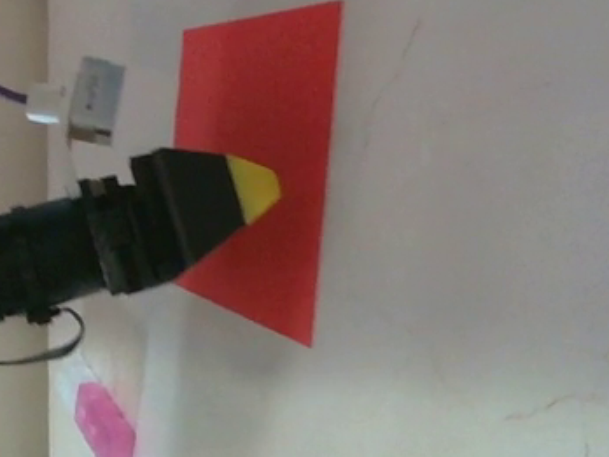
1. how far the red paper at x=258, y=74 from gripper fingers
about 37.0 centimetres
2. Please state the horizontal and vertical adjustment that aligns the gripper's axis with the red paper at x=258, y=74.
left: 2.7 centimetres, down: 6.8 centimetres
